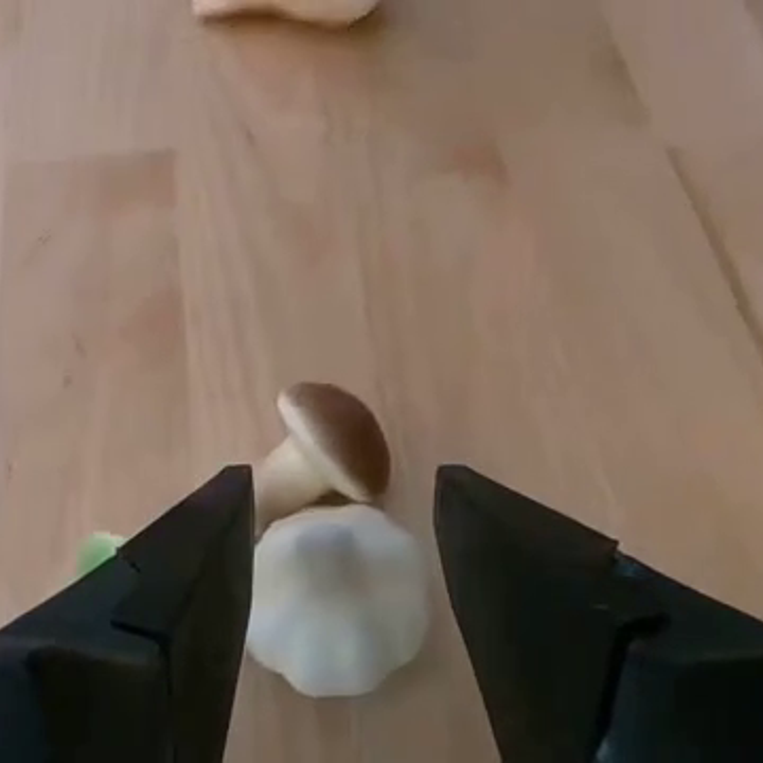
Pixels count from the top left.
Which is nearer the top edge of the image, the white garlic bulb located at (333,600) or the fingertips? The fingertips
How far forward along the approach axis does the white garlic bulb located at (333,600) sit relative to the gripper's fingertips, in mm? 10
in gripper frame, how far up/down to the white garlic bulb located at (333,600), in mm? 25 down
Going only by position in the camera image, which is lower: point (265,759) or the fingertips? Point (265,759)
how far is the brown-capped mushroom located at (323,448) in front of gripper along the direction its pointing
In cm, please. 2.7
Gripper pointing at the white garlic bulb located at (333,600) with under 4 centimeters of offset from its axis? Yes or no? Yes
